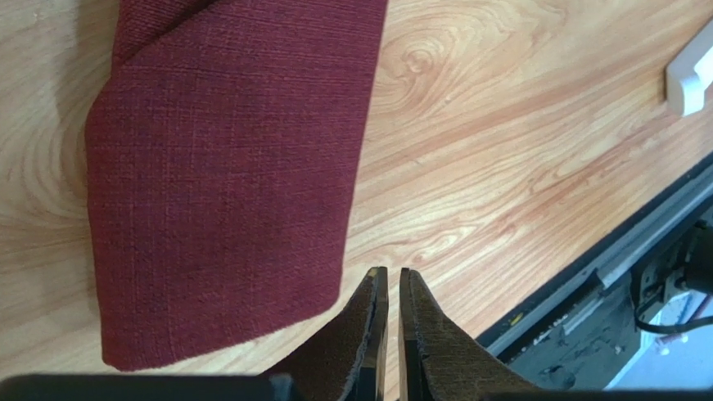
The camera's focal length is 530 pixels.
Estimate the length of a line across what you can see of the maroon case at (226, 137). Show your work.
True size ≈ 8.9 cm
Edge pixels: (88, 114), (359, 160)
Size in pixels = √((359 - 88)² + (160 - 114)²) = 275 px
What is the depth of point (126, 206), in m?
0.144
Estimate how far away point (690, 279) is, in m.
0.487
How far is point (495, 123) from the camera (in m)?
0.271
